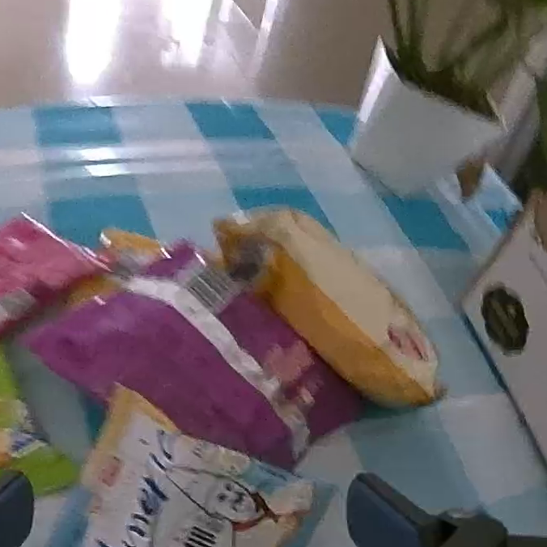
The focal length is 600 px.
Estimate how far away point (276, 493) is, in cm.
19.4
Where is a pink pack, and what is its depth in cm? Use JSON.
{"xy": [2, 275], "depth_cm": 26.5}
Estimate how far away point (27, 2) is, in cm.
129.2
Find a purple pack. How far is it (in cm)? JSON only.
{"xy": [182, 337], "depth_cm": 23.0}
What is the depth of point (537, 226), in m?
0.289
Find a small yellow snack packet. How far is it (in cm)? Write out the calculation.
Location: (317, 282)
Edge pixels: (301, 336), (367, 267)
Size in the image = √((367 - 301)² + (336 - 267)²) = 95 px
True size ≈ 4.0 cm
Distance = focal length · true size / size in the image = 600 · 4.0 / 95 = 25.3 cm
